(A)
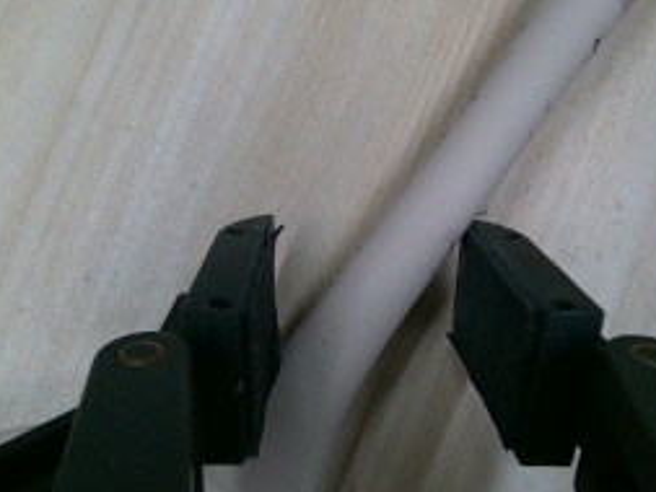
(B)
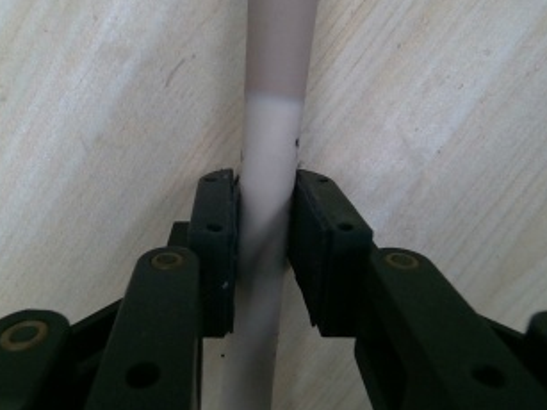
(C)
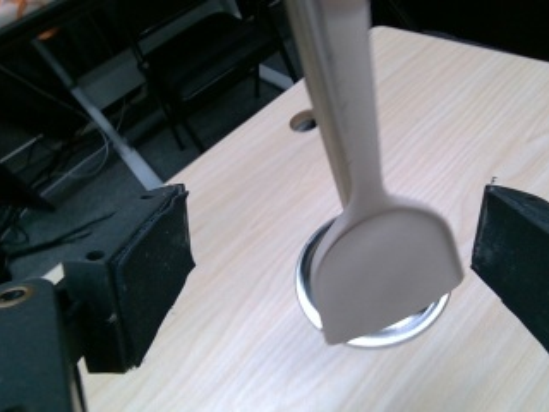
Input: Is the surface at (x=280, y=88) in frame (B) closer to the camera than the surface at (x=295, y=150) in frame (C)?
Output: yep
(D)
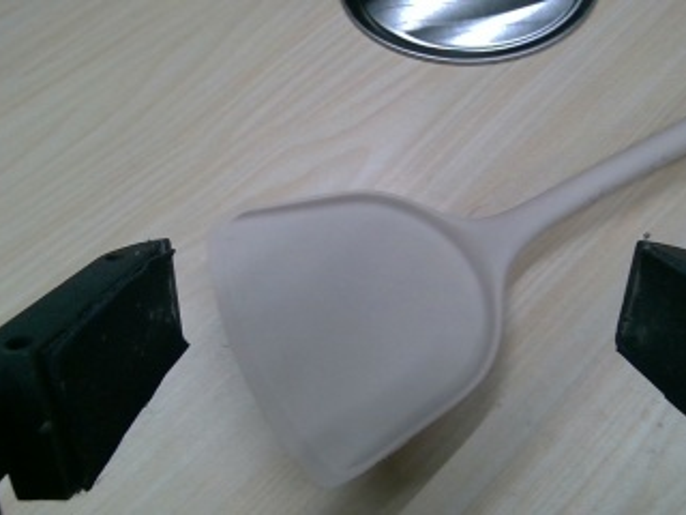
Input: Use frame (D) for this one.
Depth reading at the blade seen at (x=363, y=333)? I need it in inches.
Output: 7.2 inches
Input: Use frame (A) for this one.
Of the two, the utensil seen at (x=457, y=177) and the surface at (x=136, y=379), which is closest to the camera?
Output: the surface at (x=136, y=379)
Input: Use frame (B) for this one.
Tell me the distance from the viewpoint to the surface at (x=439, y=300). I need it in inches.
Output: 2.6 inches
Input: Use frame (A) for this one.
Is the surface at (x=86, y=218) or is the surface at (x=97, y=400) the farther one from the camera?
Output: the surface at (x=86, y=218)
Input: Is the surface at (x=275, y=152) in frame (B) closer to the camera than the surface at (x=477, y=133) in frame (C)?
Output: yep
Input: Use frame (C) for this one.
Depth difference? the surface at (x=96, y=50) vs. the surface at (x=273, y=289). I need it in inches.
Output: 50.2 inches
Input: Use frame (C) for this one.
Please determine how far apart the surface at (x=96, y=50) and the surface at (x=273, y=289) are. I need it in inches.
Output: 65.4 inches
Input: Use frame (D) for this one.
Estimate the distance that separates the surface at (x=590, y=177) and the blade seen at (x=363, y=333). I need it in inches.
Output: 4.6 inches
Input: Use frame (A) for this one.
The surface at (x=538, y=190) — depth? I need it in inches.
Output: 4.6 inches
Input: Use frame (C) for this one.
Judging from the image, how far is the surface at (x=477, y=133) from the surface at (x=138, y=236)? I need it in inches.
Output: 17.1 inches
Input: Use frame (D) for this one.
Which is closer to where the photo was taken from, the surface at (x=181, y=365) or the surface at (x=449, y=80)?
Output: the surface at (x=181, y=365)
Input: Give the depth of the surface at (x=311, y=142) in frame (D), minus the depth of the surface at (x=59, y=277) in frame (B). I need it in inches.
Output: 4.7 inches
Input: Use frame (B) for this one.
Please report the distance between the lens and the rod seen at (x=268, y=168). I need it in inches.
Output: 3.4 inches
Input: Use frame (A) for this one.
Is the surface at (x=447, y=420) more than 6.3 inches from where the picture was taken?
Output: nope
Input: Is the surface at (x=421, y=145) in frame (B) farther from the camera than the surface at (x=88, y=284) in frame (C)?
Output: yep
